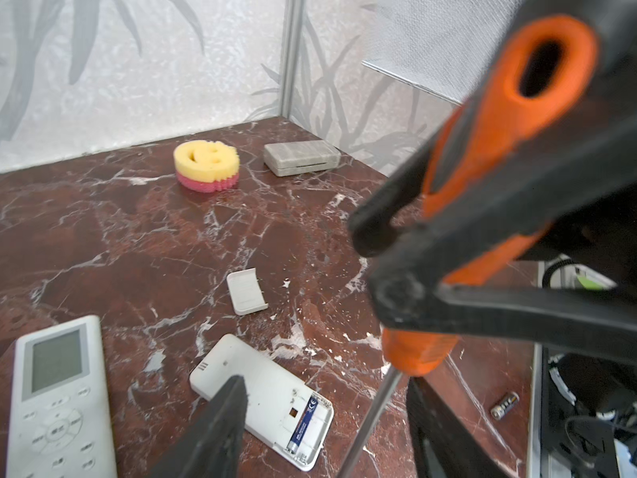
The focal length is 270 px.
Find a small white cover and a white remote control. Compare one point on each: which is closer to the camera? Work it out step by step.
Small white cover: at (247, 292), depth ≈ 32.5 cm
White remote control: at (264, 397), depth ≈ 24.0 cm
Compare the depths: 24.0 < 32.5
Closer: white remote control
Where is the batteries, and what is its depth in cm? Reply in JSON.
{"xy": [303, 426], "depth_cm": 23.5}
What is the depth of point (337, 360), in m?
0.298
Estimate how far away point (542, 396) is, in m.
0.318
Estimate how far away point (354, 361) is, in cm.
30.2
